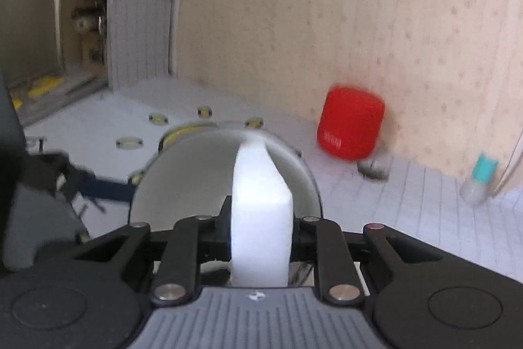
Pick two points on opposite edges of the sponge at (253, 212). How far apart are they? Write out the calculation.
Real size ≈ 1.8 cm
Opposite edges: (230, 211), (293, 214)
Size in the image = √((293 - 230)² + (214 - 211)²) = 63 px
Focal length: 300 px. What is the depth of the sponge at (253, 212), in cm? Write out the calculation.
Distance = focal length · real size / size in the image = 300 · 1.8 / 63 = 8.6 cm
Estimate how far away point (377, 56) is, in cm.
34.8
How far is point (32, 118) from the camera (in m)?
0.324
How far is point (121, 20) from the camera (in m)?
0.414
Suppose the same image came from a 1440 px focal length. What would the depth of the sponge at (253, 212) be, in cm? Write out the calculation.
Distance = focal length · real size / size in the image = 1440 · 1.8 / 63 = 41.1 cm
